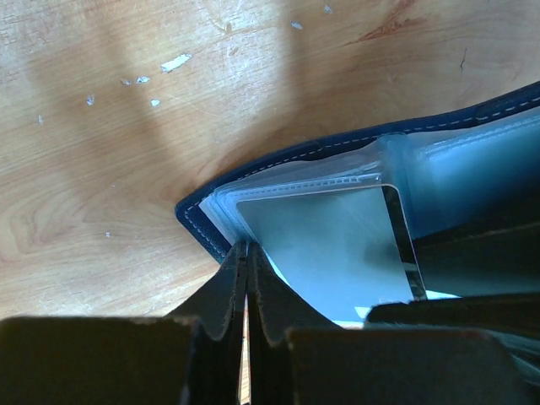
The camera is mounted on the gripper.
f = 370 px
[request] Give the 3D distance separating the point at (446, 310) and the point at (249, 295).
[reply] Close to 5.5cm.
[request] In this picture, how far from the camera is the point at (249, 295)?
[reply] 9.2cm from the camera.
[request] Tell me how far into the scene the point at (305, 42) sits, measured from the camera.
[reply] 11.5cm or so.
